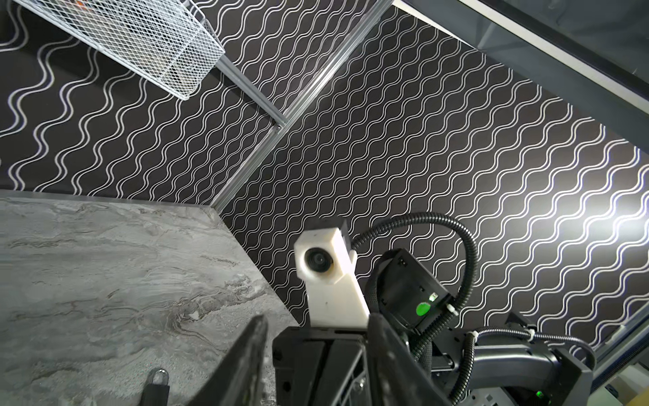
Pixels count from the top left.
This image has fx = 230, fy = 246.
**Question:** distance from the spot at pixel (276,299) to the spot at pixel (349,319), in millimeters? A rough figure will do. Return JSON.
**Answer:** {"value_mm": 595}

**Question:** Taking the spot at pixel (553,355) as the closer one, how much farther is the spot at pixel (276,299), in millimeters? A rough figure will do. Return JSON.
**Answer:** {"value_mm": 400}

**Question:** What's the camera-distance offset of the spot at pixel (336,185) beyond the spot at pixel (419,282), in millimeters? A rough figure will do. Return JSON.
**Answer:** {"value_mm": 528}

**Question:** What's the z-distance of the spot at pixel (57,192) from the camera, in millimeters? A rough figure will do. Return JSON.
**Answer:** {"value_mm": 458}

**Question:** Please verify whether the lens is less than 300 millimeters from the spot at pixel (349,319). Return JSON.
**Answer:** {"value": true}

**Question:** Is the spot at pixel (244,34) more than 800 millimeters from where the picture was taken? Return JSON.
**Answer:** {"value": false}

